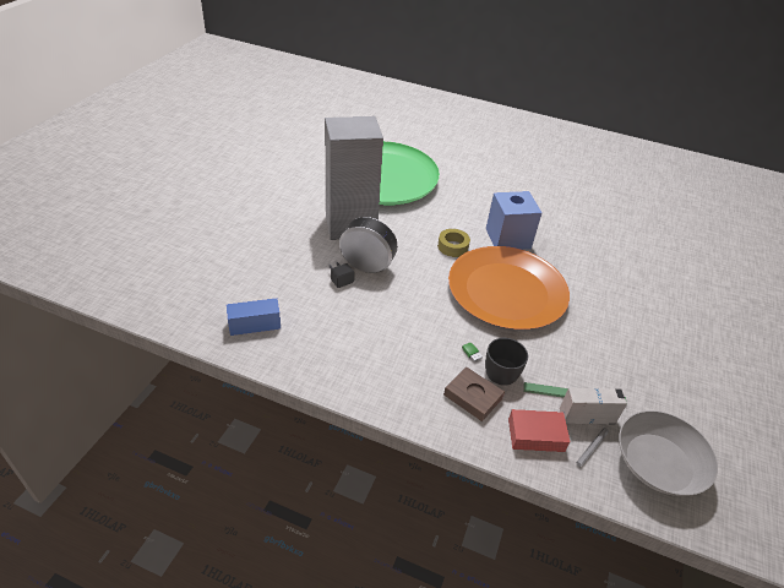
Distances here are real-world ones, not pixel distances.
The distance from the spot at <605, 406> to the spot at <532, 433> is 0.098 m.
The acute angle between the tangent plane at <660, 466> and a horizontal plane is 0°.
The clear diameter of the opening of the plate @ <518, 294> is 0.179 m.
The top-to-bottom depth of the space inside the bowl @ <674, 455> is 0.025 m.
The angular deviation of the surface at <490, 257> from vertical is 69°.
